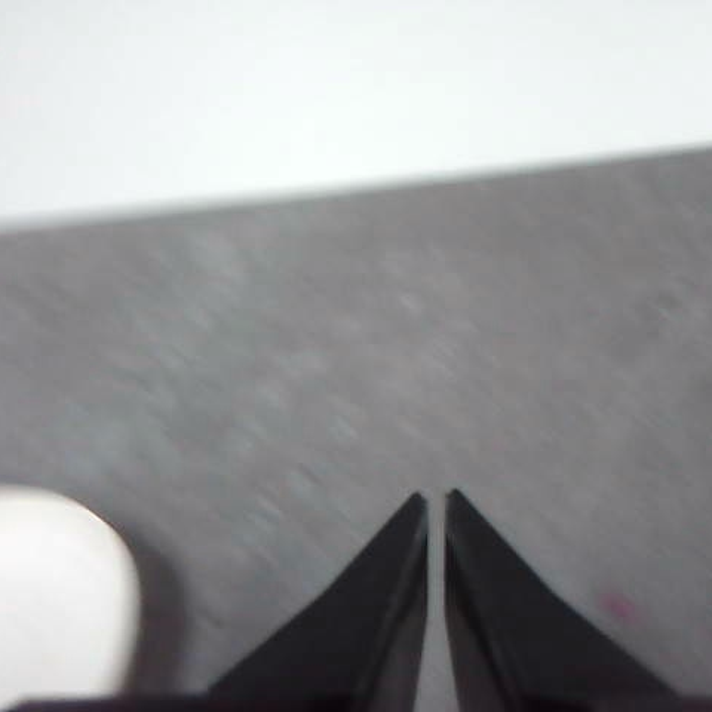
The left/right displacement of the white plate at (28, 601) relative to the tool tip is 17.2 centimeters left.
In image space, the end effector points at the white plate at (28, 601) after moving down.
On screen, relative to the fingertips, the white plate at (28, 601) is lower.
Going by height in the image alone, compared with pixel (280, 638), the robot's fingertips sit higher.
